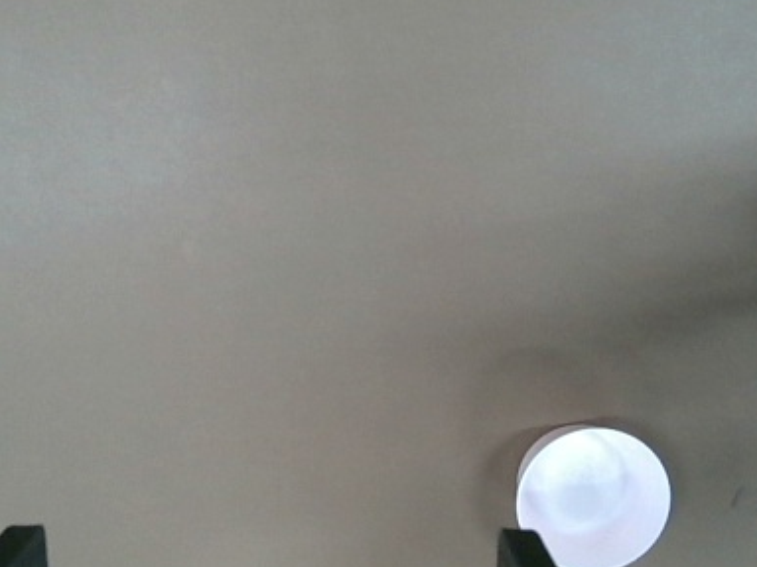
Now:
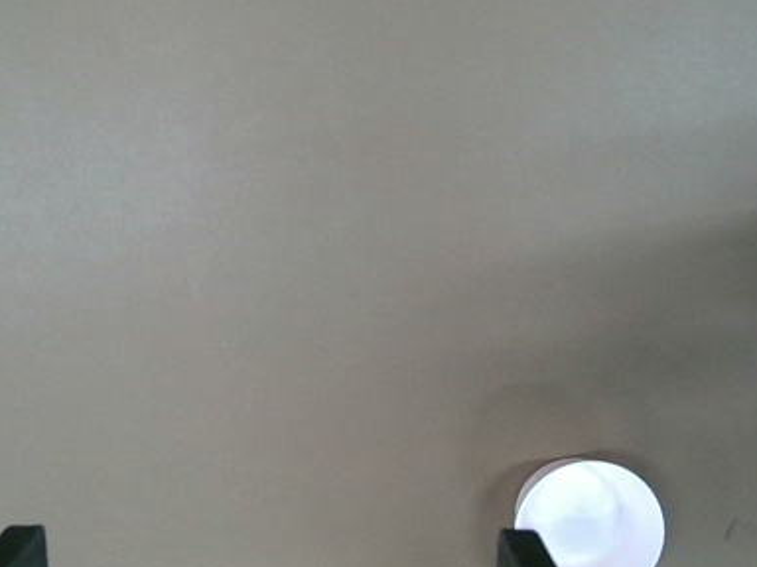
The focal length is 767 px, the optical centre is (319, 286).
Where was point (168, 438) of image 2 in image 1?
[162, 405]
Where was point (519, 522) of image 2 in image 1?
[521, 493]
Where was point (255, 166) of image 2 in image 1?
[250, 122]
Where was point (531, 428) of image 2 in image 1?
[535, 394]
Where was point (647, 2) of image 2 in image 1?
out of view
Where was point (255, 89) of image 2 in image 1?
[250, 41]
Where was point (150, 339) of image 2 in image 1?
[143, 304]
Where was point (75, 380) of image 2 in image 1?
[66, 346]
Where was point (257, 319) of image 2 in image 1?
[253, 283]
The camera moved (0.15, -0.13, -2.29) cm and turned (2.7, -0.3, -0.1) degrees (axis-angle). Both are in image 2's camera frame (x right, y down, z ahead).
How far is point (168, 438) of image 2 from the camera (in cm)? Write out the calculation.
In image 1: (162, 405)
Lens distortion: small
Corrected for the turn = (162, 405) rotated by (-2.7, 0.3, 0.1) degrees = (165, 442)
Shift in y = 442 - 438 = 4 px, too small to triangulate
Depth ~ 64.6 cm
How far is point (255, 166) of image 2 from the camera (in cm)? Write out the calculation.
In image 1: (250, 122)
Lens distortion: small
Corrected for the turn = (250, 122) rotated by (-2.7, 0.3, 0.1) degrees = (255, 159)
Shift in y = 159 - 166 = -7 px, too small to triangulate
Depth ~ 62.2 cm
